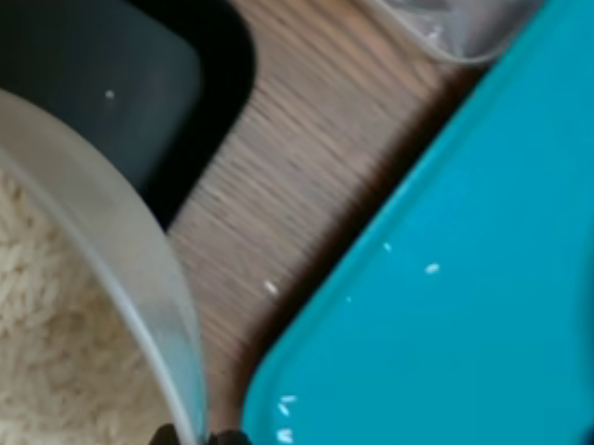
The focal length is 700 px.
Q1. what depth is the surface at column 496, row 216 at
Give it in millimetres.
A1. About 288 mm

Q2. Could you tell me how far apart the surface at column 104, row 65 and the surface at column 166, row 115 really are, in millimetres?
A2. About 28 mm

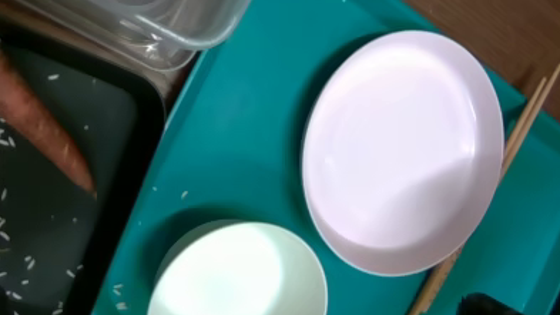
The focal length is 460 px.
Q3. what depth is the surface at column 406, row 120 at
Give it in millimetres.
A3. About 377 mm

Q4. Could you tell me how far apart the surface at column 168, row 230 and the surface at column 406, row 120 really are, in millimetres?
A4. About 203 mm

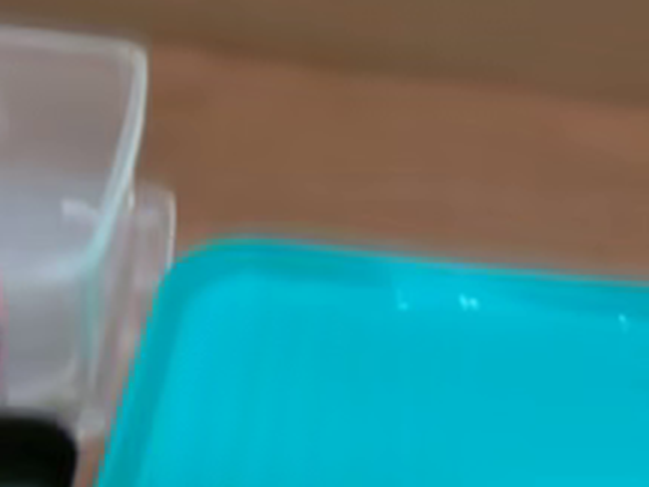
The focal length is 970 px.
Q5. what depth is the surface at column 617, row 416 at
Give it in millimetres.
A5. About 503 mm

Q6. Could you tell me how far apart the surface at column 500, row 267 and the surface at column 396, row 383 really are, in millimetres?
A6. About 124 mm

